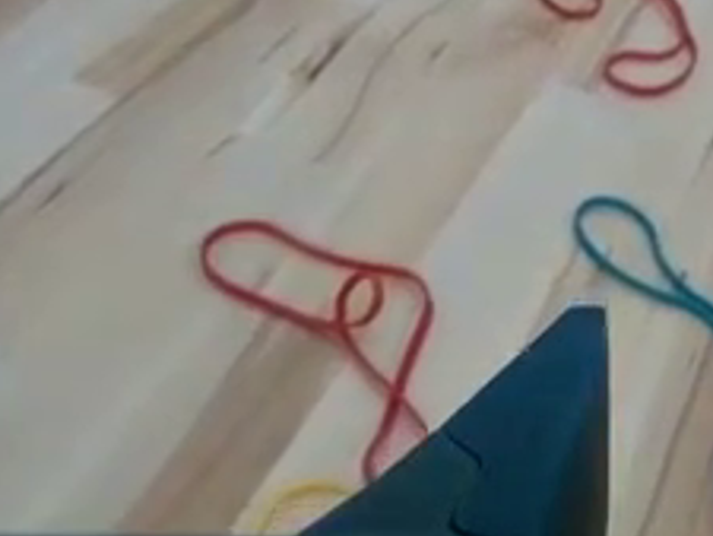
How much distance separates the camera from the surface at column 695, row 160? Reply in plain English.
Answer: I'd say 14.6 inches.
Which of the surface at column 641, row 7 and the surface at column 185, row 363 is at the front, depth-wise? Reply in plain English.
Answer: The surface at column 185, row 363 is the nearer one.
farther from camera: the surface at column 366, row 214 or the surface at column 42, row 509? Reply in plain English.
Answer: Looks like the surface at column 366, row 214.
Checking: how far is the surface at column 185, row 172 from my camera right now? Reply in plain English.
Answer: Approximately 14.6 inches.
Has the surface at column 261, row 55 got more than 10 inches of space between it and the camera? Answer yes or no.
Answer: Yes
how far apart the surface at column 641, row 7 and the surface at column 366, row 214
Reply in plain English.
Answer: Roughly 6.7 inches in a straight line.
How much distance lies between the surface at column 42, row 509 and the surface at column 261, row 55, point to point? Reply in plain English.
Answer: 7.5 inches
